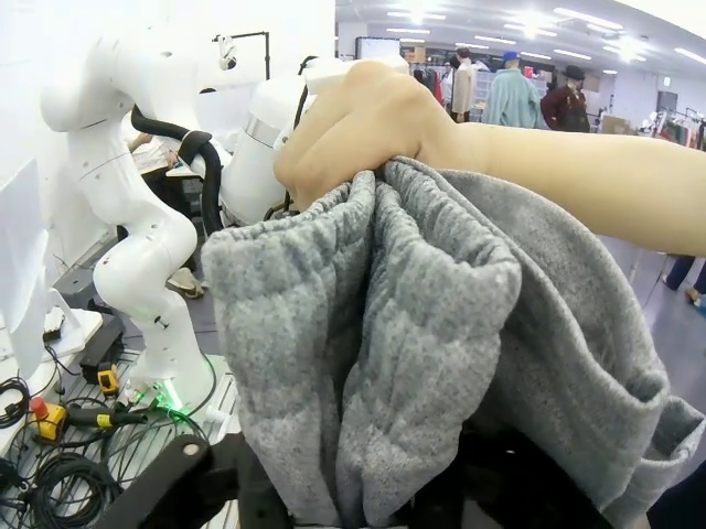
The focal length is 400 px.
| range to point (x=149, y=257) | 628 millimetres |
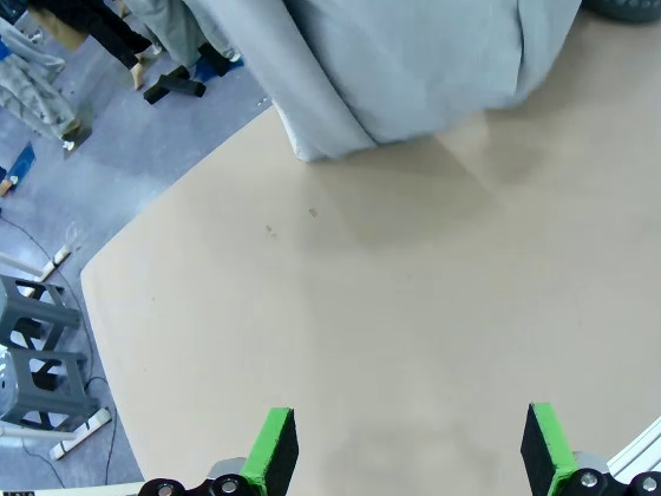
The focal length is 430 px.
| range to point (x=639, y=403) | 307 millimetres |
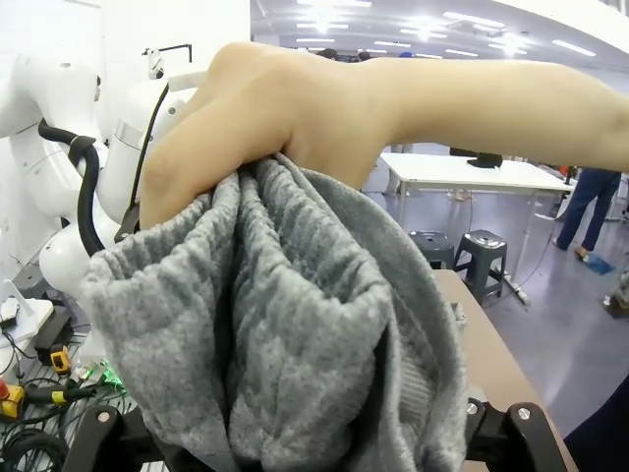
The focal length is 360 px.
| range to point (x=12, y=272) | 2088 millimetres |
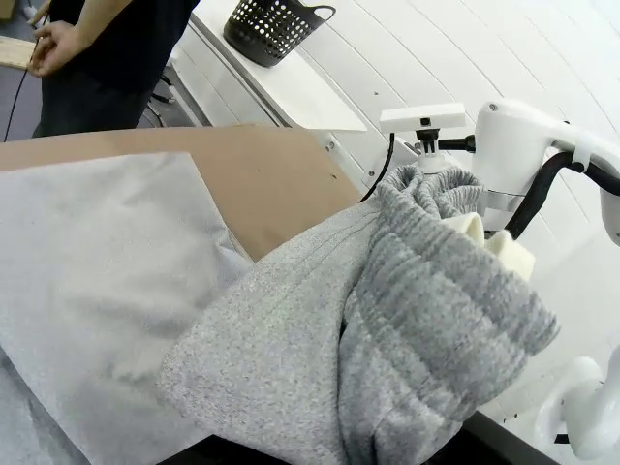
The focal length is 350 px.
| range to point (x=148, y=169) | 348 millimetres |
